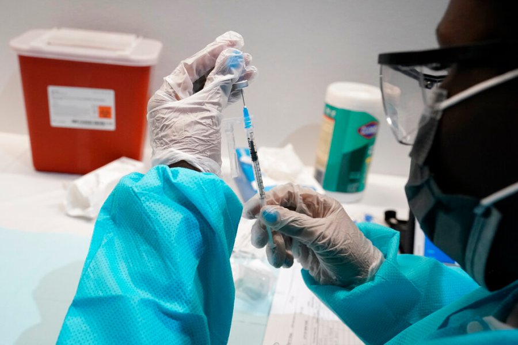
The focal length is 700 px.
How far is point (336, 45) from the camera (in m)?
1.175
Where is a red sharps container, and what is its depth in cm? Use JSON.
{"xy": [85, 96], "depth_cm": 109.1}
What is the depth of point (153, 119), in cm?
81.0
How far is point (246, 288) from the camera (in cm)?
93.5
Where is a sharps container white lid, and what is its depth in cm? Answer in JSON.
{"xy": [88, 46], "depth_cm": 108.3}
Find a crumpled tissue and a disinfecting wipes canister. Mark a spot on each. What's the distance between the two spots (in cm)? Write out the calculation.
Crumpled tissue: at (97, 187), depth ≈ 105.5 cm
Disinfecting wipes canister: at (347, 139), depth ≈ 113.4 cm
Gap in the image plane ≈ 39.4 cm
Depth gap = 113.4 - 105.5 = 7.9 cm
Straight-line distance = √(gap in the image plane² + depth gap²) = √(39.4² + 7.9²) = 40.2 cm
